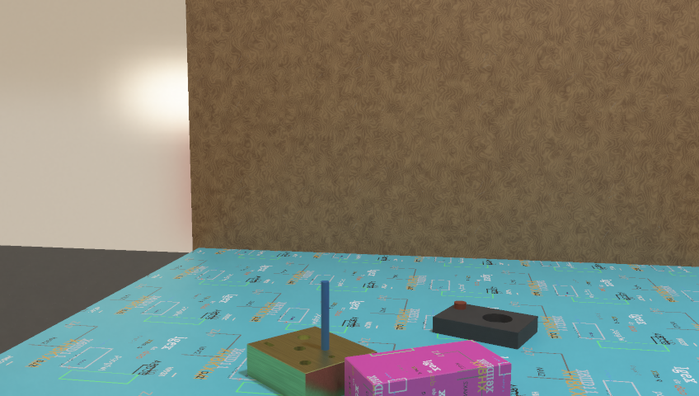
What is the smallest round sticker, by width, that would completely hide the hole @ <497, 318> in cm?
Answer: roughly 3.5 centimetres
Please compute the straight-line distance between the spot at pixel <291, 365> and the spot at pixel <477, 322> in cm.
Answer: roughly 25.4 centimetres
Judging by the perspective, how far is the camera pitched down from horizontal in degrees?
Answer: roughly 8°
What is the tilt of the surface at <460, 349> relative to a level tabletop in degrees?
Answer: roughly 0°
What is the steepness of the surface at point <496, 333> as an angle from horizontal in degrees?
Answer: roughly 89°
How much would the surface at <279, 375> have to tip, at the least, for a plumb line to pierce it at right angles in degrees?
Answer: roughly 90°
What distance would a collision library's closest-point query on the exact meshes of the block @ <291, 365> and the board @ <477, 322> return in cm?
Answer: roughly 14.8 centimetres
